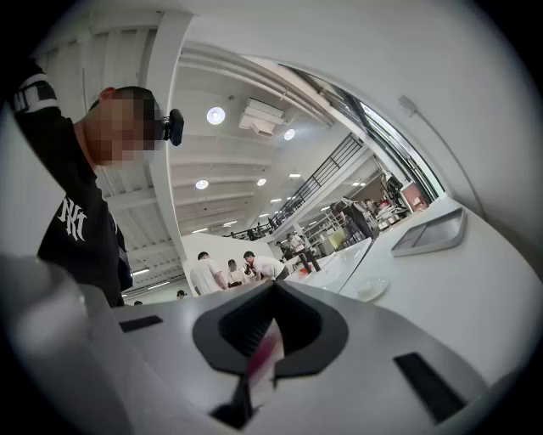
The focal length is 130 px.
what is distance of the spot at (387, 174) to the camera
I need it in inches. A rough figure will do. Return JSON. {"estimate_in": 123}
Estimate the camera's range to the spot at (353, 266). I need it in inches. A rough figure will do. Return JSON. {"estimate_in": 25}
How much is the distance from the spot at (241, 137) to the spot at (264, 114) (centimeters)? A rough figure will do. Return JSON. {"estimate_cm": 107}
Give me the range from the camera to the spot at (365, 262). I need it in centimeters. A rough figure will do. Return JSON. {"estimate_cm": 60}
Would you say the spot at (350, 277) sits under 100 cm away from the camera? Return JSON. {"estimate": true}
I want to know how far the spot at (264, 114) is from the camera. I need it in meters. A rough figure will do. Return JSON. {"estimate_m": 3.40}
